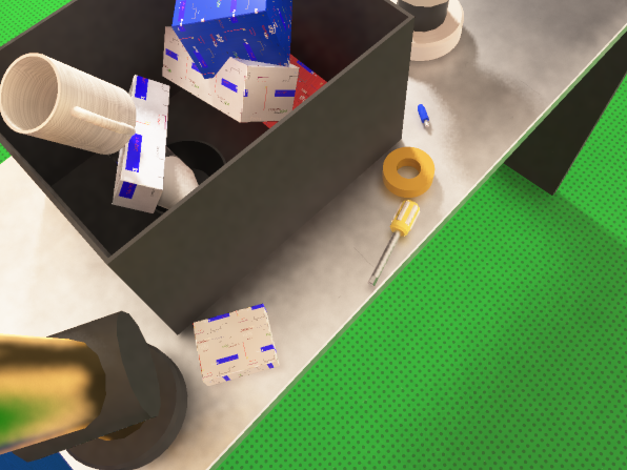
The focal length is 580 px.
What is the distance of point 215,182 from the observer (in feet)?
1.81

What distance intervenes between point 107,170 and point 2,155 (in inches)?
44.43

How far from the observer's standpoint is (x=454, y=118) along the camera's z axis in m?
0.82

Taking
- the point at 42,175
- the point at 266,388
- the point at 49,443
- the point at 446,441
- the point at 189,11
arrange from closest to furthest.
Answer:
the point at 49,443
the point at 189,11
the point at 266,388
the point at 42,175
the point at 446,441

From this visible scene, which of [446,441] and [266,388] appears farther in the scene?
[446,441]

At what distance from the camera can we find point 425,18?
82.9 cm

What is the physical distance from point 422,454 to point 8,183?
99.4 cm

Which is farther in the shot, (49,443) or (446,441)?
(446,441)

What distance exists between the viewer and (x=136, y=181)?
0.61 metres

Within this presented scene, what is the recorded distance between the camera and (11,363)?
0.36 m

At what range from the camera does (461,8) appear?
0.87m

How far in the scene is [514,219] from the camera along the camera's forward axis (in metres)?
1.53

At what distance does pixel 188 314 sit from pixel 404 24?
16.08 inches

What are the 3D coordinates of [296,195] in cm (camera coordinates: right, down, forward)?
(-2.1, -4.7, 69.3)

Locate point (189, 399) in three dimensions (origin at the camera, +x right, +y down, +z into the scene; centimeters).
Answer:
(-14.4, 19.1, 67.7)

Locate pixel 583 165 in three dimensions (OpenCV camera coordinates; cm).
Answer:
(73.8, -19.0, 158.8)

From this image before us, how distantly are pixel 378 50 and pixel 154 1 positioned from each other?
1.033 feet

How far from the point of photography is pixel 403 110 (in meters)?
0.76

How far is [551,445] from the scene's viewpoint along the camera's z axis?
1.28 metres

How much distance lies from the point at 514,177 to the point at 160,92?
1.13 meters

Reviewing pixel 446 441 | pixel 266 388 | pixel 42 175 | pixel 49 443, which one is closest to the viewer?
pixel 49 443

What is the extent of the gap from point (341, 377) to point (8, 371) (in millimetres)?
1089

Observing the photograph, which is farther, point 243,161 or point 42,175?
point 42,175
